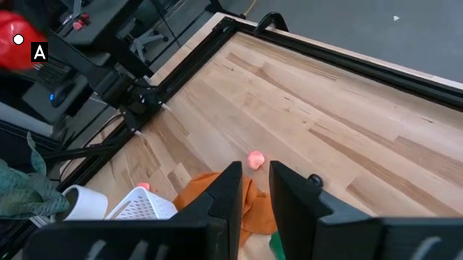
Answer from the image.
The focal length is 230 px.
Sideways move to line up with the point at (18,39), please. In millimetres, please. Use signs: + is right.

-230

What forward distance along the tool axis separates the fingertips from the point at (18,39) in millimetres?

154

